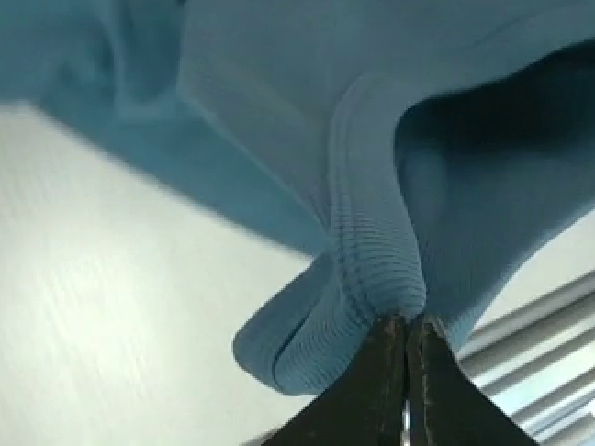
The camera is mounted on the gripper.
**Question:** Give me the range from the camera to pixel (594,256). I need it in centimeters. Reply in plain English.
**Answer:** From where the picture was taken, pixel (594,256) is about 46.2 cm away.

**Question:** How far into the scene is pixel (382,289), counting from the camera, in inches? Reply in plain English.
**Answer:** Measured from the camera, pixel (382,289) is 5.7 in away.

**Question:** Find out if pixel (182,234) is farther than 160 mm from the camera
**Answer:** yes

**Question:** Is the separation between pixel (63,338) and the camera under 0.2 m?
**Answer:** no

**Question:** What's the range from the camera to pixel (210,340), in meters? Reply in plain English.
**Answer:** Pixel (210,340) has a depth from the camera of 0.376 m.

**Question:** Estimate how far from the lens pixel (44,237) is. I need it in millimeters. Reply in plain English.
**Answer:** Pixel (44,237) sits 341 mm from the camera.

